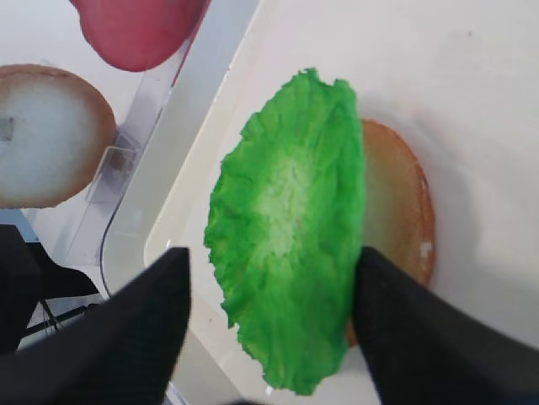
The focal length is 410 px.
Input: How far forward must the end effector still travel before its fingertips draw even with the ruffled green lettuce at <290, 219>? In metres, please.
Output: 0.014 m
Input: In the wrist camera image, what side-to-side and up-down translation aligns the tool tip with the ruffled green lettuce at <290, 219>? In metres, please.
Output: right: 0.007 m; up: 0.011 m
